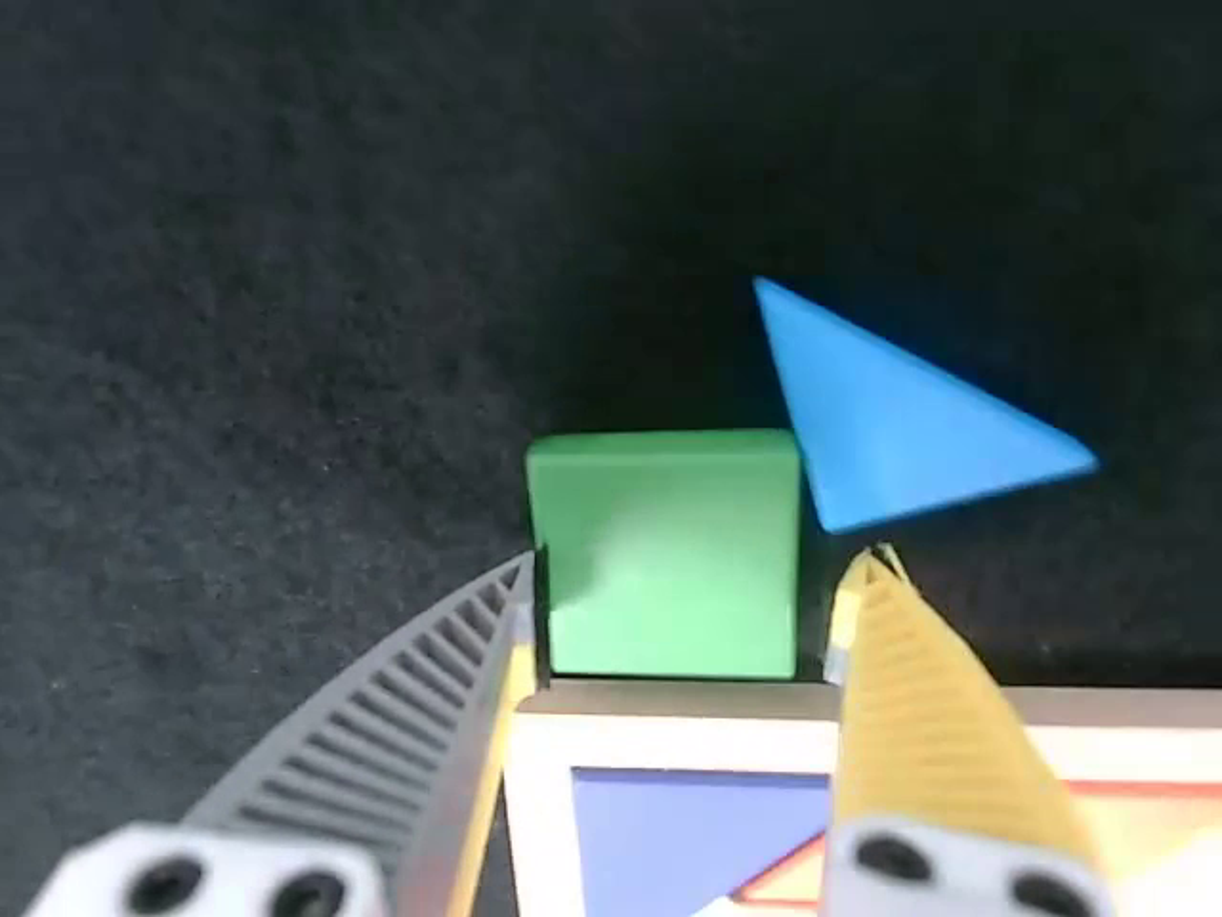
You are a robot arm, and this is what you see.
(1) The green square — how wide is it in reality? Use centimetres. Digits only.
Solution: 3.3
(2) The blue triangle — depth? Use centimetres. Digits only.
Solution: 10.8
(3) At what distance from the camera does the green square appear? Use centimetres. Digits only.
Solution: 11.5
